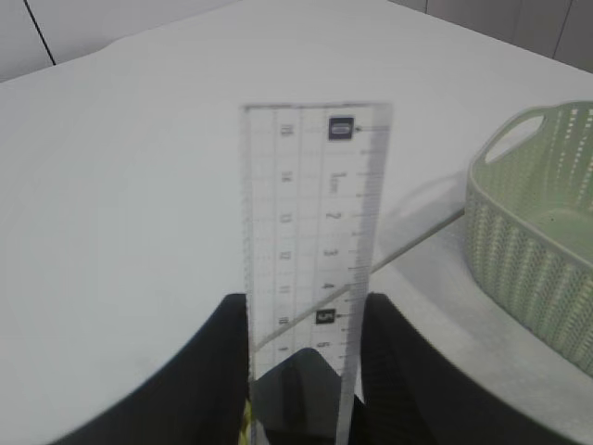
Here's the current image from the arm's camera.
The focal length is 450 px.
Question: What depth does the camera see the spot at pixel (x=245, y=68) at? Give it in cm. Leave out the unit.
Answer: 62.0

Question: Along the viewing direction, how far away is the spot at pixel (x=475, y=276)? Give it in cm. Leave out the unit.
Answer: 32.9

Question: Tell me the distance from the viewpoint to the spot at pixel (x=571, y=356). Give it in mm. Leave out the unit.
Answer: 279

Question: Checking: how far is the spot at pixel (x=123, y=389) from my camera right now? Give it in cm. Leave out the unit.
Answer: 29.8

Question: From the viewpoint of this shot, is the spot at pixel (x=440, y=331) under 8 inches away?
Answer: No

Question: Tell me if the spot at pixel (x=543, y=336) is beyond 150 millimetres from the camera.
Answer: Yes

